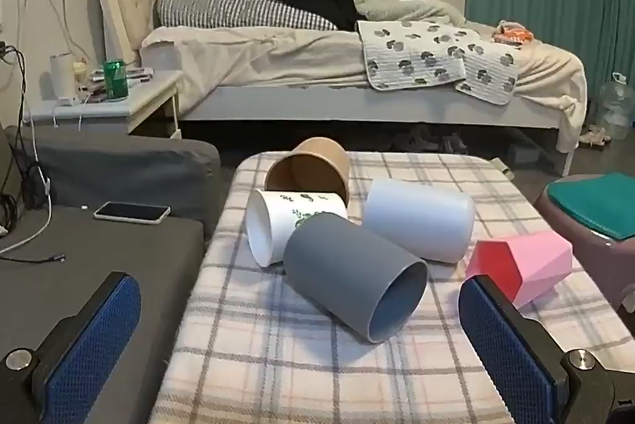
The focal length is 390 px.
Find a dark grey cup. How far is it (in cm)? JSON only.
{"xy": [367, 280], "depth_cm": 25.5}
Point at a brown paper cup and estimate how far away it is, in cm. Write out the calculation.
Location: (317, 165)
Endpoints: (279, 160), (348, 174)
Apparent span = sqrt((348 - 279)^2 + (174 - 160)^2) = 70 px
Real span: about 7.3 cm
Depth = focal length * real span / apparent span = 390 * 7.3 / 70 = 40.7 cm
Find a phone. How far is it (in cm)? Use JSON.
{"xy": [113, 211], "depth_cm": 78.8}
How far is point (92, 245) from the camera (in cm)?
68.5
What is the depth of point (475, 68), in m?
1.418
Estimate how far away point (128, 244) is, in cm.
70.1
